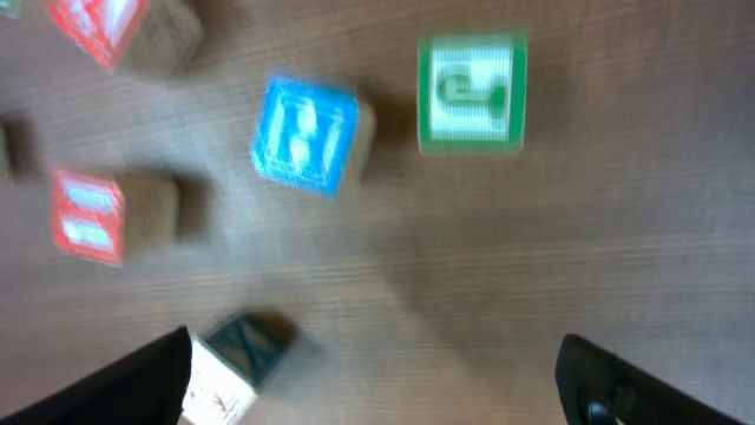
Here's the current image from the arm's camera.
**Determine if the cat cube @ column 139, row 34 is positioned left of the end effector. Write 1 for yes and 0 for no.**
1

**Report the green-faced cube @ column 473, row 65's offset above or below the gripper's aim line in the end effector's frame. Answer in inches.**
Up: 2.5 inches.

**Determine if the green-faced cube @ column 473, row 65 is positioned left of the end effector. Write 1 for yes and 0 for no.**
0

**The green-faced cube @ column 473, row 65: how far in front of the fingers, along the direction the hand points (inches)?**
1.8 inches.

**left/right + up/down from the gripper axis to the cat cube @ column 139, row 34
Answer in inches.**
Left: 3.2 inches and up: 2.8 inches.

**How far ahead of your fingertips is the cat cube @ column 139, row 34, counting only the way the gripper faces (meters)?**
0.073 meters.

